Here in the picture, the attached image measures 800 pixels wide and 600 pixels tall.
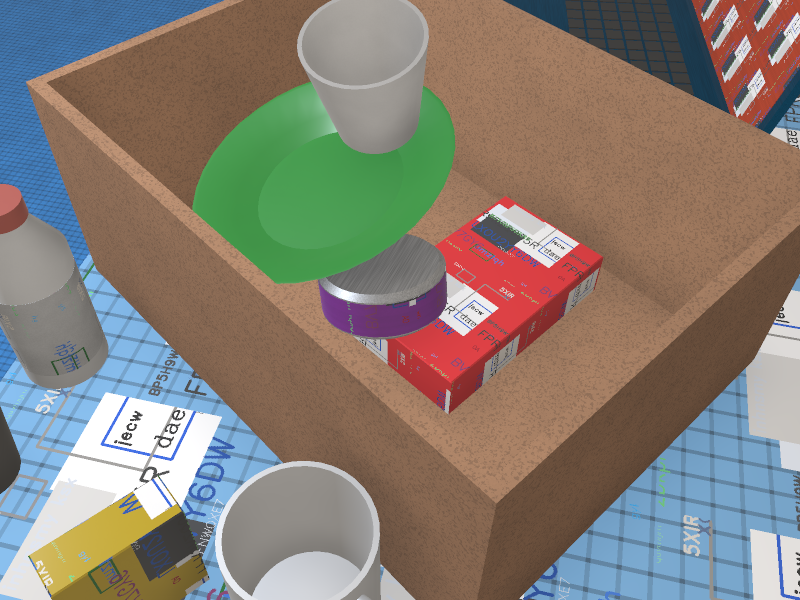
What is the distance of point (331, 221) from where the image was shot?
56.9cm

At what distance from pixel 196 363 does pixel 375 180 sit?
0.18 metres

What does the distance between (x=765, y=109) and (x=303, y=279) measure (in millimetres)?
438

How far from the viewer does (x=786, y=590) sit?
484mm

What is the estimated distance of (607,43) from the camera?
856 mm

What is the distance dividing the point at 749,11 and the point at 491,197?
0.31m

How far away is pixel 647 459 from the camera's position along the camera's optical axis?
520mm

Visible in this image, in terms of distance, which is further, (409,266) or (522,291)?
(522,291)

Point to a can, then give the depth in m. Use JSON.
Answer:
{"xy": [388, 292], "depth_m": 0.515}

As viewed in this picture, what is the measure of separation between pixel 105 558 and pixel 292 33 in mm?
414

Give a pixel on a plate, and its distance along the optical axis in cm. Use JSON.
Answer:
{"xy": [319, 187], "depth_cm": 59.2}

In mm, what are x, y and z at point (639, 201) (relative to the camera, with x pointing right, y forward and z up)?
(170, 588, 70)

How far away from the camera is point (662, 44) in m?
0.86

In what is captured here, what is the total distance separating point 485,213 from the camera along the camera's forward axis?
0.64 m

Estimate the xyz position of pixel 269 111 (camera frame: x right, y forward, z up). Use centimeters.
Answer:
(-9.9, 63.2, 14.3)

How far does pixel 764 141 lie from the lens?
491 mm

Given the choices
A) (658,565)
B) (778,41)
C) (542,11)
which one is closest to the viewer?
(658,565)

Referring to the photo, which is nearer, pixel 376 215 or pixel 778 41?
pixel 376 215

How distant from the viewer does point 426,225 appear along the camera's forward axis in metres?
0.68
